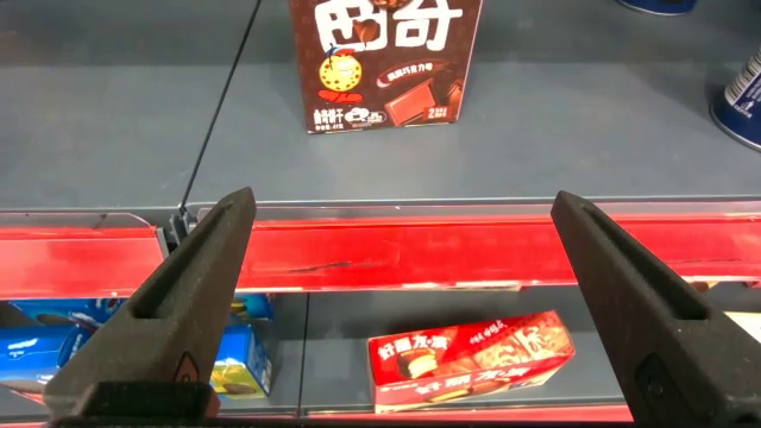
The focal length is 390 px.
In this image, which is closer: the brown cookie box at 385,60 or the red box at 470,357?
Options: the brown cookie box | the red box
the brown cookie box
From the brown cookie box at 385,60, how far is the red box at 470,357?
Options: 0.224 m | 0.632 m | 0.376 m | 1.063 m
0.376 m
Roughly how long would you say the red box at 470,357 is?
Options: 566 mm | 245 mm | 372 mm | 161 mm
245 mm
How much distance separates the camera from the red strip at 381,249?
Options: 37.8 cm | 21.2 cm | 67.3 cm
21.2 cm
